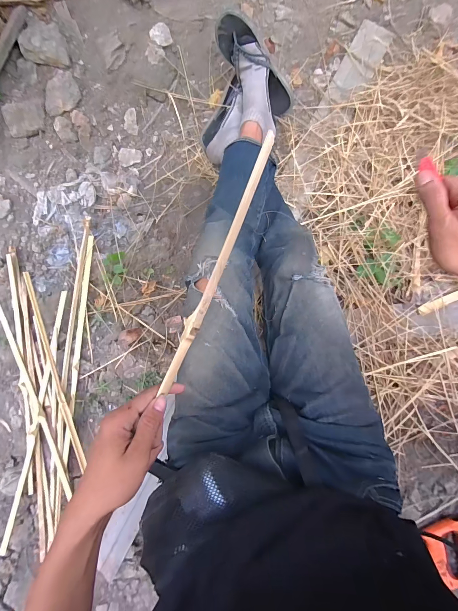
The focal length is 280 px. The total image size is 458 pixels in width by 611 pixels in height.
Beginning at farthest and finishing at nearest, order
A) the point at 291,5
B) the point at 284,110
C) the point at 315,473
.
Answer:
the point at 291,5 > the point at 284,110 > the point at 315,473

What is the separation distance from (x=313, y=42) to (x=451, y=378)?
1.06m

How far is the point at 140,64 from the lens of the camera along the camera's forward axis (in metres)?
0.84

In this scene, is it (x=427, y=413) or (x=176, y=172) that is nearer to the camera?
(x=427, y=413)

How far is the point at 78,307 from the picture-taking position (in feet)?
2.54

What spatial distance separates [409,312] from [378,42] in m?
0.82

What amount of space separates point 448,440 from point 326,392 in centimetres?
48.3

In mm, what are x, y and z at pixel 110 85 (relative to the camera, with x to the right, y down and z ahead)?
(-351, -652, 841)

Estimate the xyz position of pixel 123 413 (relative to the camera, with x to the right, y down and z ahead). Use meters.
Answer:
(-0.115, 0.118, 0.311)

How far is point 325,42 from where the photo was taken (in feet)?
2.91

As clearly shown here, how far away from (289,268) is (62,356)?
61.5cm

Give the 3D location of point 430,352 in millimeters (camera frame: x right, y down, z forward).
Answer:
(507, 119, 714)

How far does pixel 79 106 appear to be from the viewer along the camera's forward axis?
0.83 meters

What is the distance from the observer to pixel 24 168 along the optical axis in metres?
0.84

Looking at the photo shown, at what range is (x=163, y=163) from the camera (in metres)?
0.85

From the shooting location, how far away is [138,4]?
32.47 inches

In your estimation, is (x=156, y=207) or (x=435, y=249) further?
(x=156, y=207)

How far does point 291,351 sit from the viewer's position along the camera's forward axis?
0.52 m

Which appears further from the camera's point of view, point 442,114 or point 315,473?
point 442,114

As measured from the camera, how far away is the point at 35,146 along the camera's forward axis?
0.84 m

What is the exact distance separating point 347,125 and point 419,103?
0.21 meters

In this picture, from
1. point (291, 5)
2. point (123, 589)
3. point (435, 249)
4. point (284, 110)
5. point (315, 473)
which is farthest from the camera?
point (291, 5)

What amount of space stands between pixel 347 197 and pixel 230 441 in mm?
724
